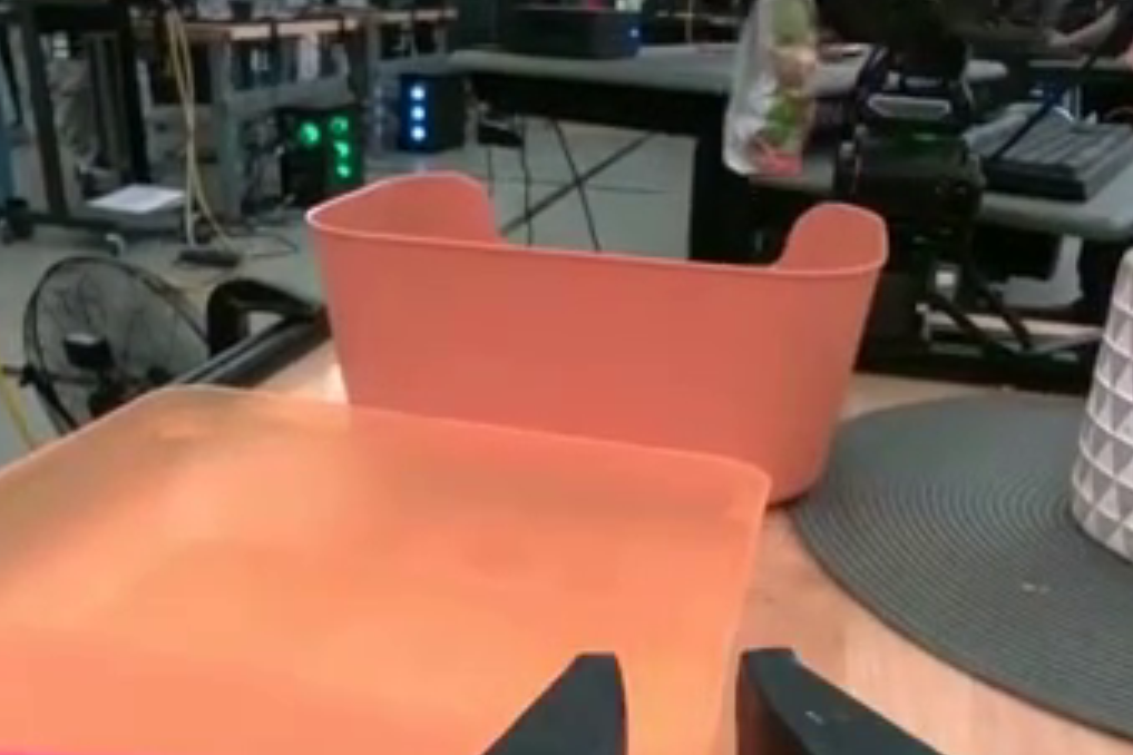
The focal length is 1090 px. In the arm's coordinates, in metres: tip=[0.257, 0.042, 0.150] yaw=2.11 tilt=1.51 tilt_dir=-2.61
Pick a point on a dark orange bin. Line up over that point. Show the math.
Dark orange bin: pixel (596, 319)
Where the gripper would land: below the image
Gap right in the image ≈ 0.004 m
Gap up in the image ≈ 0.374 m
Image right, in the arm's axes = (cos(yaw), sin(yaw)) = (cos(2.11), sin(2.11)) = (-0.513, 0.858)
Image up, in the arm's axes = (-sin(yaw), cos(yaw)) = (-0.858, -0.513)
Move = gap right × image right + gap up × image up = 0.004 × (-0.513, 0.858) + 0.374 × (-0.858, -0.513) = (-0.323, -0.188) m
Goal = tip + move = (0.257, 0.042) + (-0.323, -0.188) = (-0.066, -0.146) m
Length of the move = √((-0.323)² + (-0.188)²) = 0.374 m
Lined up before the move (within 0.02 m)? 0.374 ≥ 0.02, so no
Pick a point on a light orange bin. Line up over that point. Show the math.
Light orange bin: pixel (295, 582)
Where the gripper would land: below the image
Gap right in the image ≈ -0.114 m
Gap up in the image ≈ 0.296 m
Image right, in the arm's axes = (cos(yaw), sin(yaw)) = (cos(2.11), sin(2.11)) = (-0.513, 0.858)
Image up, in the arm's axes = (-sin(yaw), cos(yaw)) = (-0.858, -0.513)
Move = gap right × image right + gap up × image up = -0.114 × (-0.513, 0.858) + 0.296 × (-0.858, -0.513) = (-0.195, -0.250) m
Goal = tip + move = (0.257, 0.042) + (-0.195, -0.250) = (0.062, -0.208) m
Length of the move = √((-0.195)² + (-0.250)²) = 0.317 m
Lined up before the move (within 0.02 m)? 0.317 ≥ 0.02, so no
